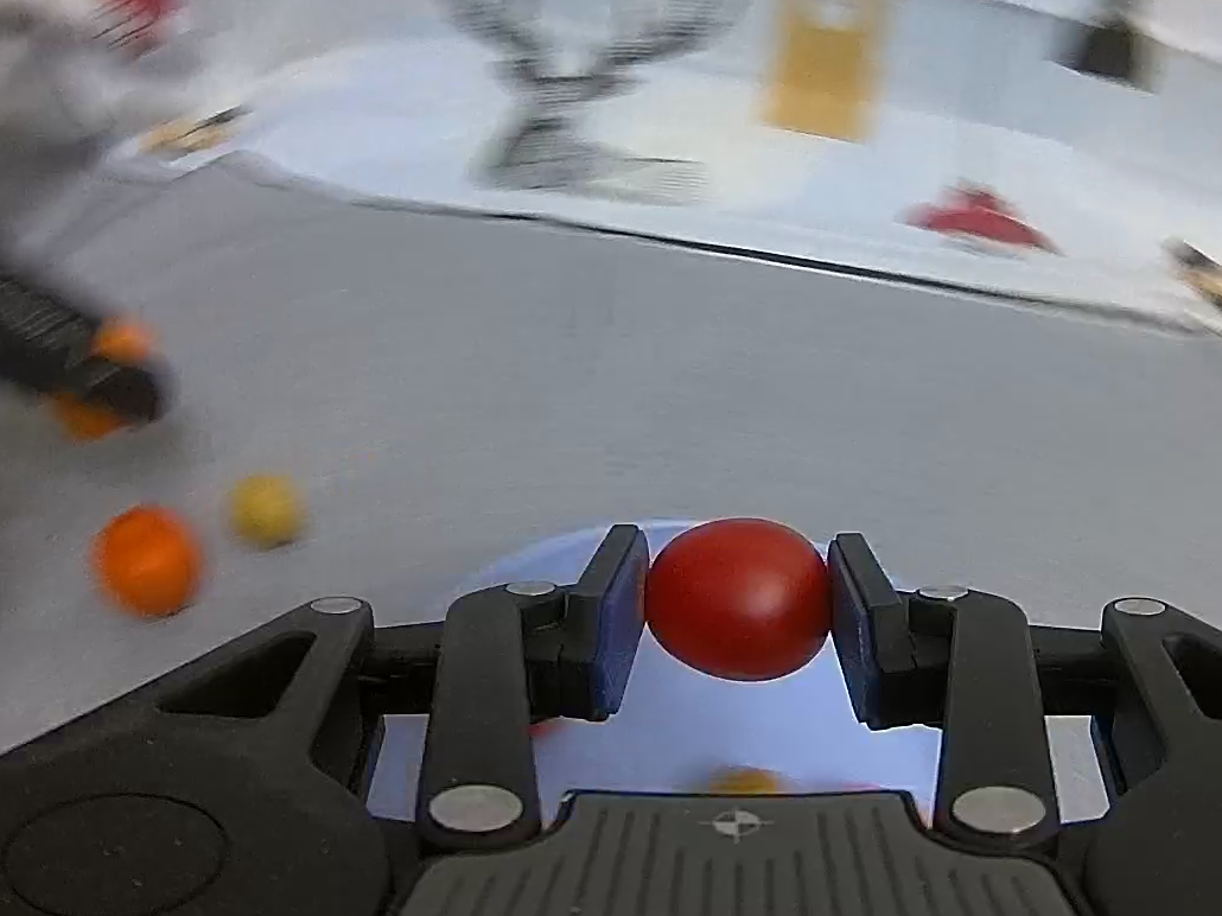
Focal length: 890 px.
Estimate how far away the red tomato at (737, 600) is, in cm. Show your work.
Actual size ≈ 2.5 cm
Opposite edges: (737, 519), (737, 680)
Size in the image = 680 - 519 = 161 px
Depth = focal length * actual size / size in the image = 890 * 2.5 / 161 = 13.8 cm
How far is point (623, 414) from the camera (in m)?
0.347
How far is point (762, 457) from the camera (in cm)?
33.9
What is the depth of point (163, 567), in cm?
23.7
